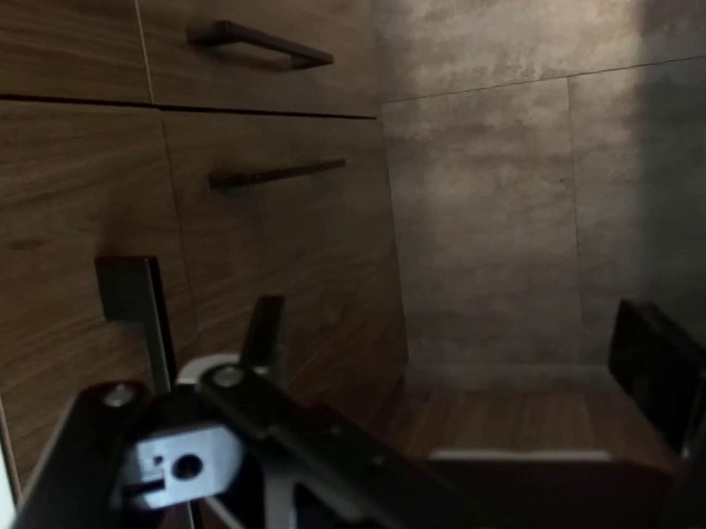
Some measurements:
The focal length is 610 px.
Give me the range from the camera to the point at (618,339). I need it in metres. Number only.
0.161
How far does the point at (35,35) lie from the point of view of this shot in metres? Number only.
0.293
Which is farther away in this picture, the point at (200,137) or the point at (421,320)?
point at (421,320)
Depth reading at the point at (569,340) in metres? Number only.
0.992
